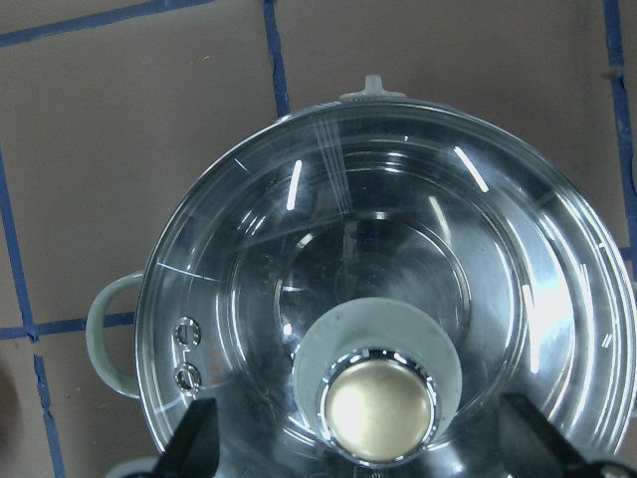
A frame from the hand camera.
### Is the surface at <299, 353> or the surface at <191, 75> the nearer one?
the surface at <299, 353>

### Please tell me the depth of the surface at <36, 458> as seen from the camera. Report lengths in centimetres.
39.5 cm

### the depth at the surface at <255, 283>? Report lengths in centimetres.
27.4 cm

### How far off is the surface at <57, 242> from whoever took this picture? Report lengths in centimetres.
37.6 cm

### what is distance between the surface at <588, 89> and the surface at <57, 242>
Report lengths in centimetres.
42.5 cm

### Is the distance from the camera to the surface at <588, 89> greater than the distance to the surface at <328, 355>? (yes/no)
yes

### How far is the surface at <255, 283> away from the surface at <328, 355>? Report lengths in centimetres.
10.8 cm

### Length of the straight line joining the surface at <299, 353> and the surface at <36, 458>? Report lengths in centimetres.
34.6 cm

